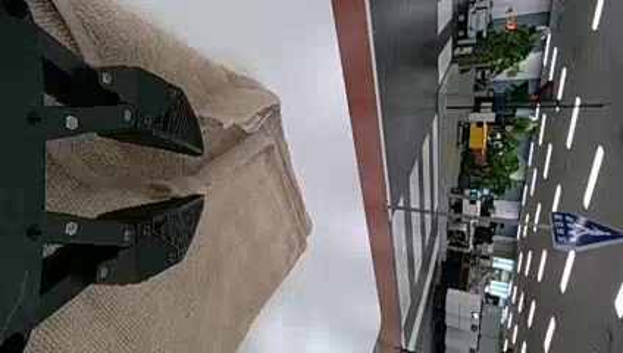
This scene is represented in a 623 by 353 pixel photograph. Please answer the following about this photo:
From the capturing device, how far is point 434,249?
691.1cm

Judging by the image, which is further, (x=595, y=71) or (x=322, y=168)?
(x=595, y=71)

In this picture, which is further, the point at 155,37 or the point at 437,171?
the point at 437,171

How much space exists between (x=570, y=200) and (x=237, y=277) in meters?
8.63

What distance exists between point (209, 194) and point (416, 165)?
16.253ft

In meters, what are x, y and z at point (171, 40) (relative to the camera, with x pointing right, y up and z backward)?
(-0.100, 0.096, -0.226)

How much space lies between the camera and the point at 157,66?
217 mm

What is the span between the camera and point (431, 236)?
253.37 inches

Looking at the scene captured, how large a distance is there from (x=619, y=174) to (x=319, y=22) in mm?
6087

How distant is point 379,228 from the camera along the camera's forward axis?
11.634 feet

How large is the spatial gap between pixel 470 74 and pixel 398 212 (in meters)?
6.21

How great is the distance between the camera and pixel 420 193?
5323 mm

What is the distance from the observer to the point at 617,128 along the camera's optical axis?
4807 mm

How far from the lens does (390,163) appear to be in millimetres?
3692

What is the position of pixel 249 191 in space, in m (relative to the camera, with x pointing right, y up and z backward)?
(-0.059, -0.016, -0.301)

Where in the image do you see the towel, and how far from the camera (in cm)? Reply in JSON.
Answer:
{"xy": [241, 199], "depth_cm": 29.3}

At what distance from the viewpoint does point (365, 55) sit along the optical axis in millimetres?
2800

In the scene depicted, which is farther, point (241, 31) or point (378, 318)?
point (378, 318)
